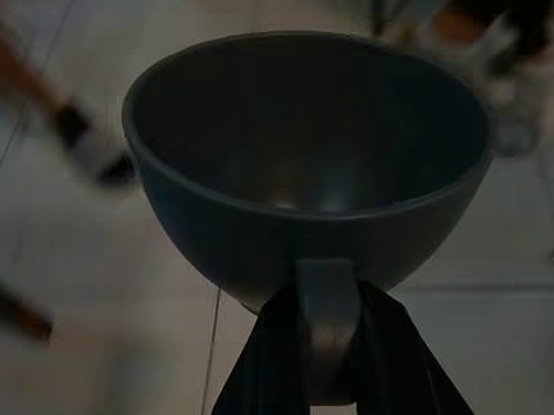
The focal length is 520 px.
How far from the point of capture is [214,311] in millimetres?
845

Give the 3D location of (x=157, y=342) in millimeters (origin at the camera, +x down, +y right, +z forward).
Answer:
(218, -193, 835)

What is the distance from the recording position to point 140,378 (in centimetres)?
81.3

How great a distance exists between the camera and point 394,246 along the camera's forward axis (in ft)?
0.331

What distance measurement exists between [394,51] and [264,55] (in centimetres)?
3.6

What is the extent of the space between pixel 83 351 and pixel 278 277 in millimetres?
830

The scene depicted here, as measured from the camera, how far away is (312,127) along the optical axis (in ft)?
0.532

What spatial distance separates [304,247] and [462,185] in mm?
32

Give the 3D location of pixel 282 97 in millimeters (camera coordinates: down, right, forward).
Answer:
(-32, 2, 158)

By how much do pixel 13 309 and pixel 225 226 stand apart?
0.797 metres

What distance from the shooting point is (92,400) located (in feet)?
2.645

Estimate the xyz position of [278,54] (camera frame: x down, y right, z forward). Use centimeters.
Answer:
(-4.4, 0.1, 15.3)

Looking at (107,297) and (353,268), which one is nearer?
(353,268)

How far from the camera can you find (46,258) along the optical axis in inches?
36.53

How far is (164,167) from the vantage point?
0.099 metres

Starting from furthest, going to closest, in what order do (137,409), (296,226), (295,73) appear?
(137,409) → (295,73) → (296,226)

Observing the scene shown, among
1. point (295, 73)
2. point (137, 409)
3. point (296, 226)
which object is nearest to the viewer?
point (296, 226)

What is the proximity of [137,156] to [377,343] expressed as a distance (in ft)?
0.195

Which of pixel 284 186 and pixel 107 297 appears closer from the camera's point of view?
pixel 284 186

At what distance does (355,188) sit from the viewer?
0.536 ft

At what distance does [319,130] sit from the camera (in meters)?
0.162

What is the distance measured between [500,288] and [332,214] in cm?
78.6

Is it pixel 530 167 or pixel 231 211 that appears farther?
pixel 530 167
